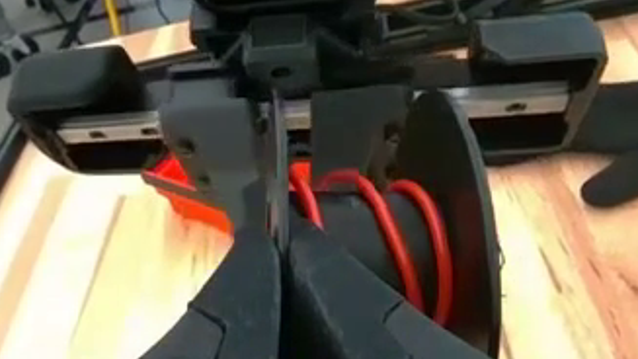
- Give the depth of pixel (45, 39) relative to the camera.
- 2.591 meters.
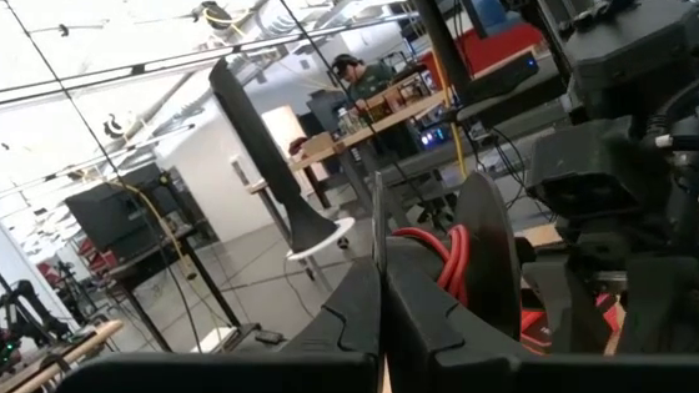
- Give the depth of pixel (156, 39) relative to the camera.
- 3.864 meters.
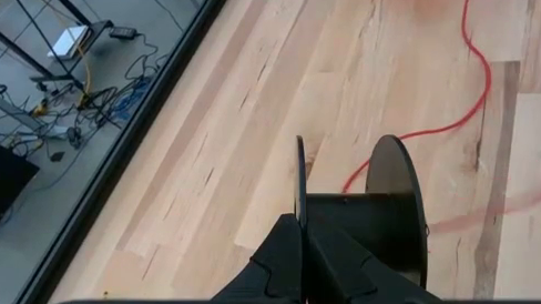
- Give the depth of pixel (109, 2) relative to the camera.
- 3.170 meters.
